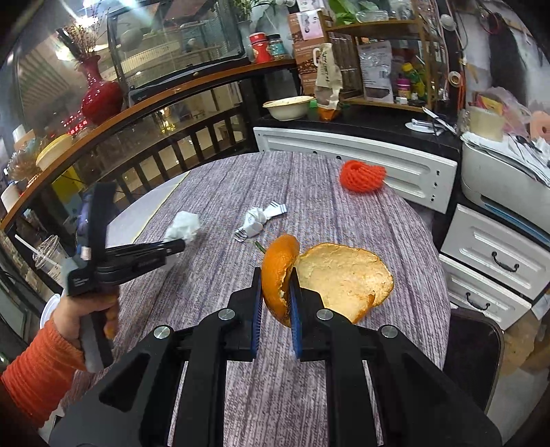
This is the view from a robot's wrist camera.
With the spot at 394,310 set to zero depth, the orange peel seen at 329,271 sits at -0.032 m.
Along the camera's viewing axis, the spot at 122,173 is 1.045 m out.
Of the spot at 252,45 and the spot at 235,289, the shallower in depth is the spot at 235,289.
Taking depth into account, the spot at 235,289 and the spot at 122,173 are 1.270 m apart.
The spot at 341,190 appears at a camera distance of 0.354 m.
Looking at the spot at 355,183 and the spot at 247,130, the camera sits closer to the spot at 355,183.
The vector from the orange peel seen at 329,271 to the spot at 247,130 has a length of 1.516 m.
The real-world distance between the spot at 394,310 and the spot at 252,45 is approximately 1.095 m.
